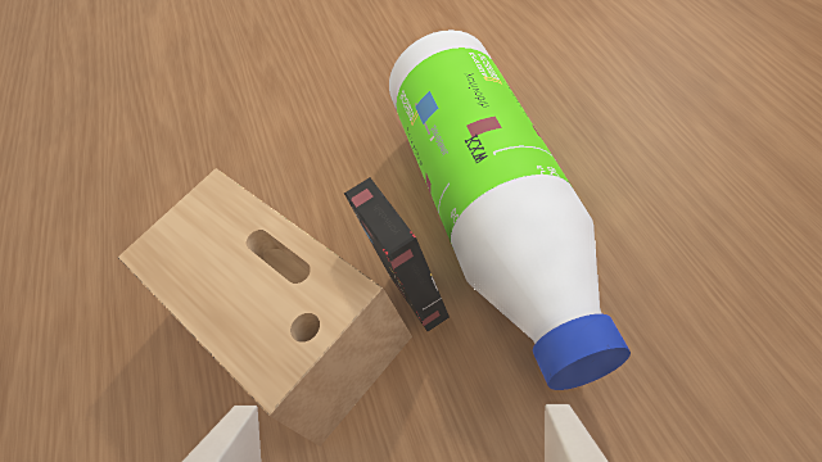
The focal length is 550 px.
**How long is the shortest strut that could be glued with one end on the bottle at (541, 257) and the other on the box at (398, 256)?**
1.2 cm

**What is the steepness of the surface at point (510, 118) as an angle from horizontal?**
33 degrees

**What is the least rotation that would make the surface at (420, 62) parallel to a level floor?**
20 degrees

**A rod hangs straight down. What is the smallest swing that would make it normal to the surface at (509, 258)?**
36 degrees

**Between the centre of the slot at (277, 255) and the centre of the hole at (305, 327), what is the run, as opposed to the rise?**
3.6 cm

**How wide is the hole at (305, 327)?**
1.1 cm

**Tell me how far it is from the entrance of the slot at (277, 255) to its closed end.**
1.6 cm

